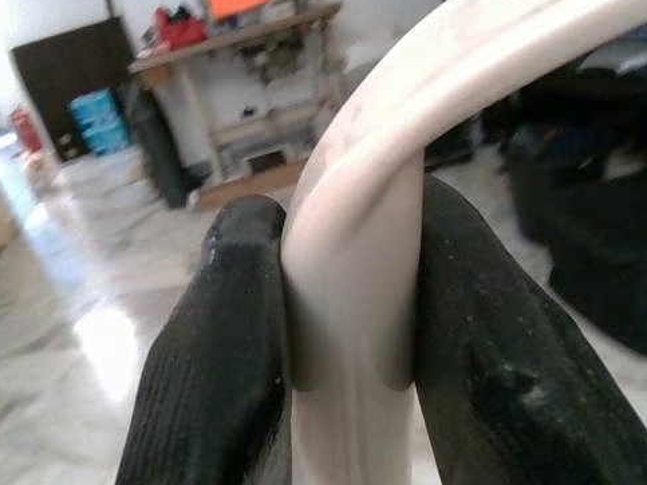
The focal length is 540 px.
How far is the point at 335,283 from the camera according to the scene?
0.070 meters

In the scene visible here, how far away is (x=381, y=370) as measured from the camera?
81 millimetres

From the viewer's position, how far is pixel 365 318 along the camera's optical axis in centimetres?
7.3

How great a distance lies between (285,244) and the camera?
7.4 cm

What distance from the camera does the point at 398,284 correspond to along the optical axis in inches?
2.82

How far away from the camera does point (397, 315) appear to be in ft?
0.244

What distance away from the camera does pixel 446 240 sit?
7.5cm

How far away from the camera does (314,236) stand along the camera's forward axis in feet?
0.221

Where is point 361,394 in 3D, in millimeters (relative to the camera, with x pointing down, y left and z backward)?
(23, -6, -83)

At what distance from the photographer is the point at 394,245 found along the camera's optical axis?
0.224ft
